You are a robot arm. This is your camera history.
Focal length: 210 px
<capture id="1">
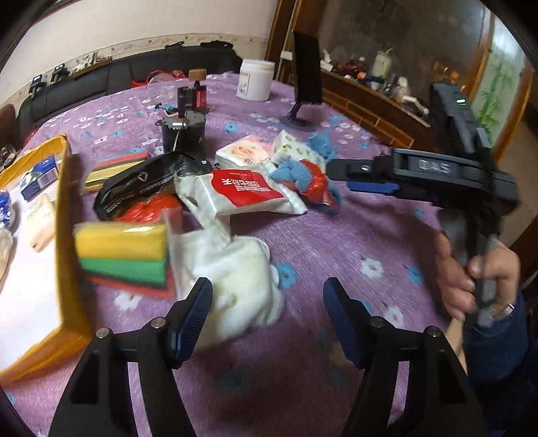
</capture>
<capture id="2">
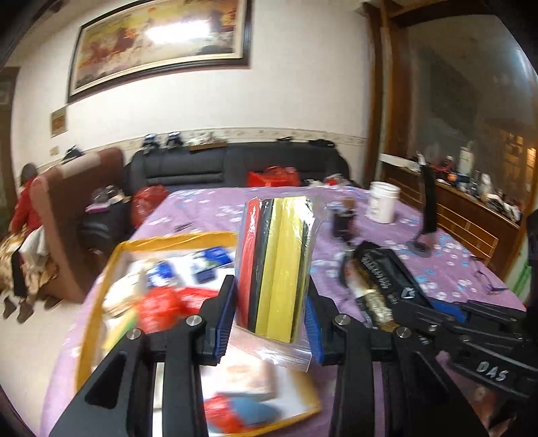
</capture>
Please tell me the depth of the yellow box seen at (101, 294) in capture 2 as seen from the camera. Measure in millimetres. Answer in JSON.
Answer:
{"estimate_mm": 203}
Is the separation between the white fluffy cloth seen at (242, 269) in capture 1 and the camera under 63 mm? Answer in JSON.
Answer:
{"estimate": false}
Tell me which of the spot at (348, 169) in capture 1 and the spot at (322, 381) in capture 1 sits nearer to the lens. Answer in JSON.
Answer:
{"estimate": "spot at (322, 381) in capture 1"}
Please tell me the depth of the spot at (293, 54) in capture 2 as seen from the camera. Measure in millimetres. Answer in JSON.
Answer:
{"estimate_mm": 1344}
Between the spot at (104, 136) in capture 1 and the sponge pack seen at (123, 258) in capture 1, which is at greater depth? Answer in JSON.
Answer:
{"estimate": "spot at (104, 136) in capture 1"}
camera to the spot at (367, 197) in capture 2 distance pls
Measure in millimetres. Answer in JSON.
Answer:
{"estimate_mm": 702}
